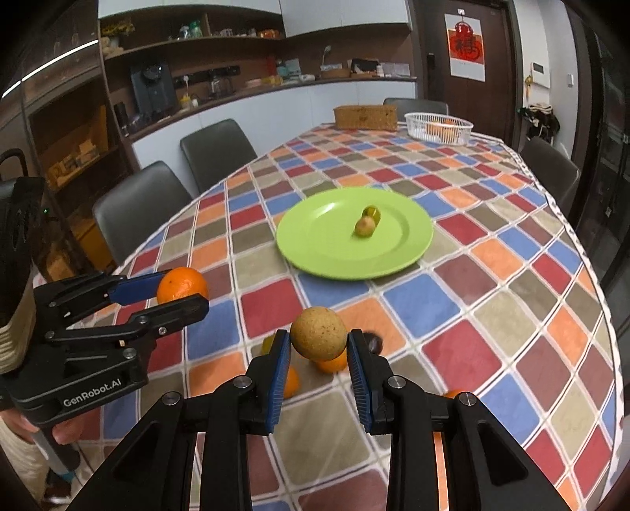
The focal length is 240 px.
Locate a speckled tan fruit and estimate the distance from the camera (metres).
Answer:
[319,339], 0.111 metres

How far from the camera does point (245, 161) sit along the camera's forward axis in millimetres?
1122

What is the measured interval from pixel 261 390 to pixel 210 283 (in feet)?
0.882

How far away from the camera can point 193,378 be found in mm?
211

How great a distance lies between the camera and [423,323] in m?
0.225

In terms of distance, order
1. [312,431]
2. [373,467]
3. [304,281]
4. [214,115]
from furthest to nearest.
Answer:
1. [214,115]
2. [304,281]
3. [312,431]
4. [373,467]

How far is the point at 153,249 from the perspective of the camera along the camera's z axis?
0.415 metres

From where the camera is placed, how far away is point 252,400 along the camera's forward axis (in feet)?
0.238

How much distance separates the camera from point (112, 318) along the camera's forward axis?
28.8cm

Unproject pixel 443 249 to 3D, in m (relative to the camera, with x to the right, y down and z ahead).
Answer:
(0.168, -0.028, 0.297)

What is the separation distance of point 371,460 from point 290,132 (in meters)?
1.897

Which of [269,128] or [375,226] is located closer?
[375,226]

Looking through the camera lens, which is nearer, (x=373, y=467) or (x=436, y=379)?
(x=373, y=467)

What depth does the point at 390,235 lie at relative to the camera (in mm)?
323

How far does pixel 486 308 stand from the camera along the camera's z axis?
221mm

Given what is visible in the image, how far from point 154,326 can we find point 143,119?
3.711 ft

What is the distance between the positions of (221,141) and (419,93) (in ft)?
5.155

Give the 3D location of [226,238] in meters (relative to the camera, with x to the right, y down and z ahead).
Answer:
(-0.157, -0.055, 0.390)
